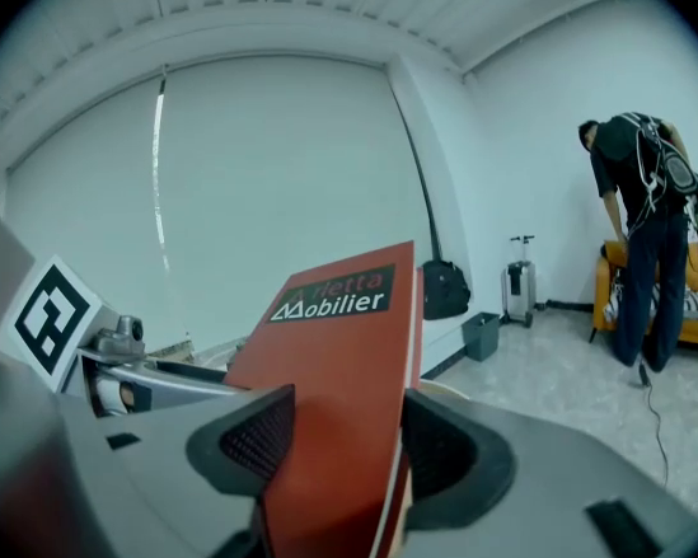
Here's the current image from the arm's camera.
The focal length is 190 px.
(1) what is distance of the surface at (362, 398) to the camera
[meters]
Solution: roughly 0.085 meters
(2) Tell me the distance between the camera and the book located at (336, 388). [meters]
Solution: roughly 0.094 meters
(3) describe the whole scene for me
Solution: a gripper is holding a red book with "mobilier" on its cover, and there's a black and white square marker off to the left. behind it is a pale room with a large white blind or panel, a black bag, a grey bin and a silver suitcase. on the right, a person in dark clothes wearing a backpack is leaning over by a yellow sofa or chair.
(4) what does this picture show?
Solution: a gripper holding up a red book in a white-walled room, with a person bending over by yellow furniture in the background.
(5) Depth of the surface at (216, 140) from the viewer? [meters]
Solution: roughly 0.803 meters
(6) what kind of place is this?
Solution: it's an indoor room with white walls and a light grey, marbled-looking floor.
